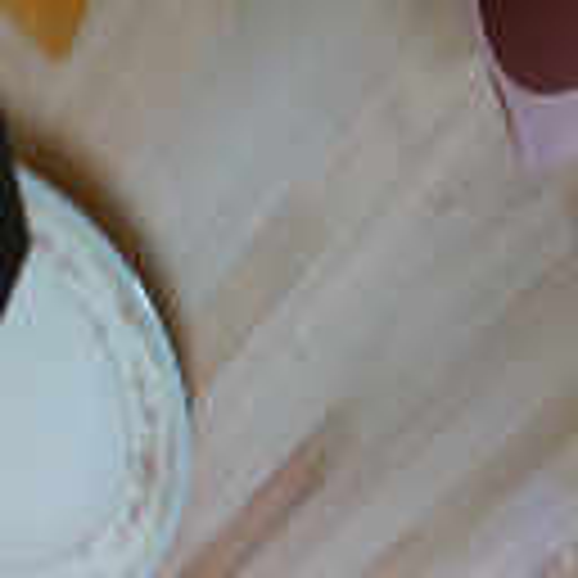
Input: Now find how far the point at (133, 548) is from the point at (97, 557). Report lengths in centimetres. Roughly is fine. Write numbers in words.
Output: three centimetres
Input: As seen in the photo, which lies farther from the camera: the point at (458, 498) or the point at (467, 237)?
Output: the point at (458, 498)
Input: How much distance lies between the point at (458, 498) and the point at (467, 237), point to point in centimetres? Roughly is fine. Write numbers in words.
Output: twelve centimetres
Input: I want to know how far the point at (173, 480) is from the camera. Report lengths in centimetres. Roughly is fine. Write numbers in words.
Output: thirty-two centimetres
